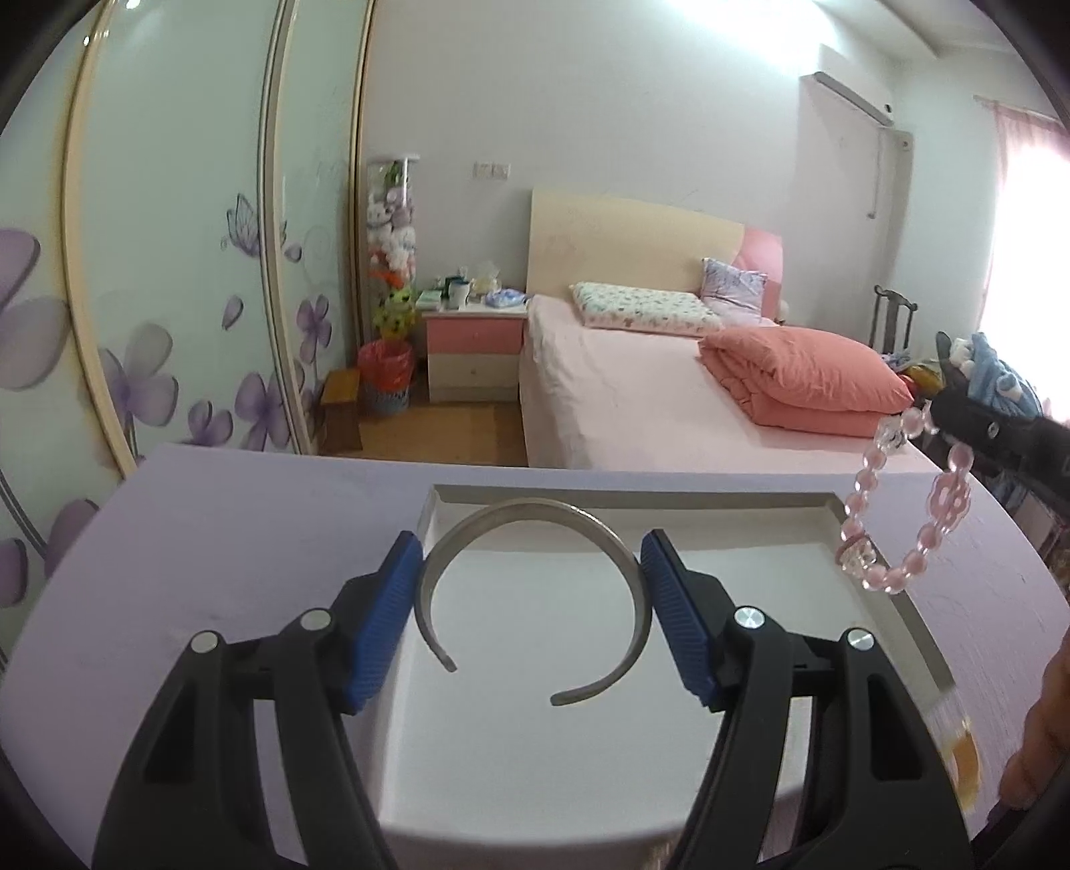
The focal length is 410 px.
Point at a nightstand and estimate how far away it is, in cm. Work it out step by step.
Pixel: (473, 342)
Opposite edges: (474, 303), (475, 401)
Apparent span = sqrt((475 - 474)^2 + (401 - 303)^2) = 98 px
True span: about 46.6 cm
Distance from the camera = focal length * true span / apparent span = 410 * 46.6 / 98 = 195.0 cm
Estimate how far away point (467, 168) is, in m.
1.702
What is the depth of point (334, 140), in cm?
130.5
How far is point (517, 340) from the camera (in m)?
1.825
